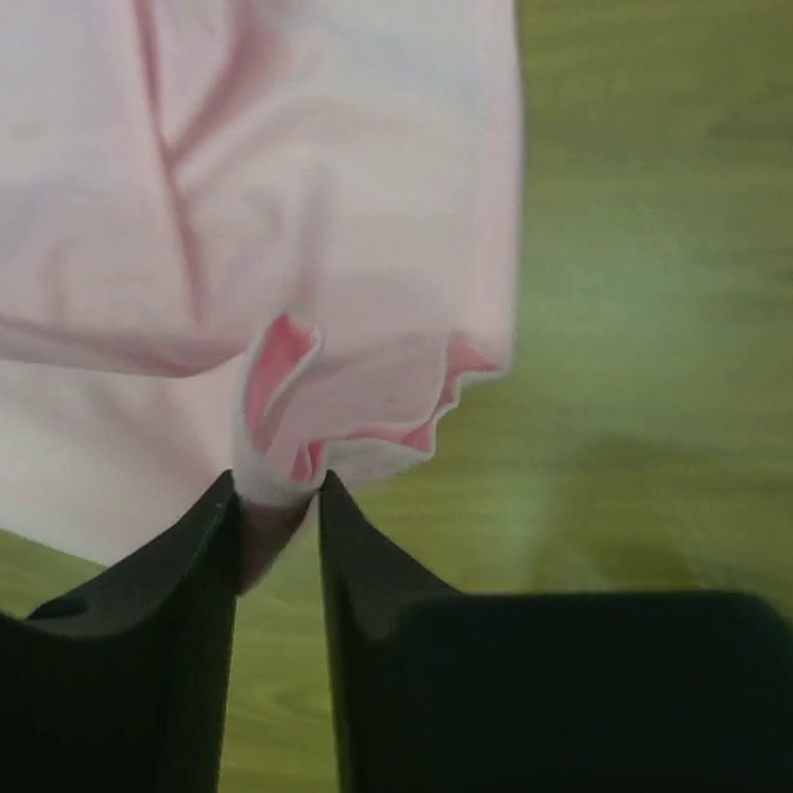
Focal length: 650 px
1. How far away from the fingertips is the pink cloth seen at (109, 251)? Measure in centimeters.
17.5 centimeters.
